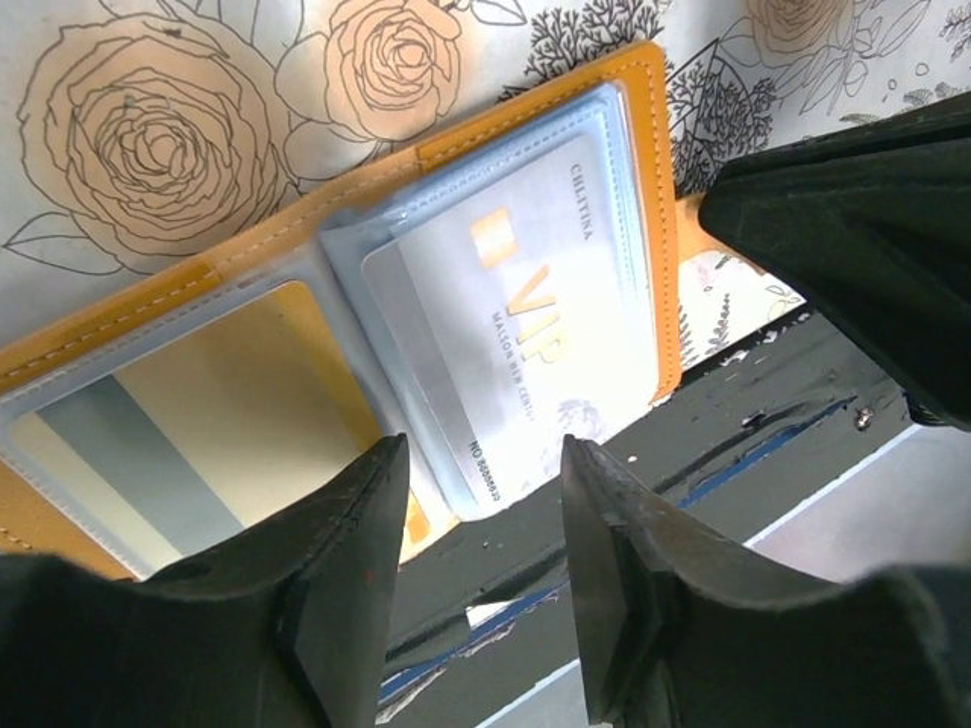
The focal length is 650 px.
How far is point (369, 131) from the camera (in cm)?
12.0
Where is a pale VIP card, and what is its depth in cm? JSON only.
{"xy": [492, 284], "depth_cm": 13.6}
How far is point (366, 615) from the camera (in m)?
0.10
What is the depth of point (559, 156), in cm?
12.9
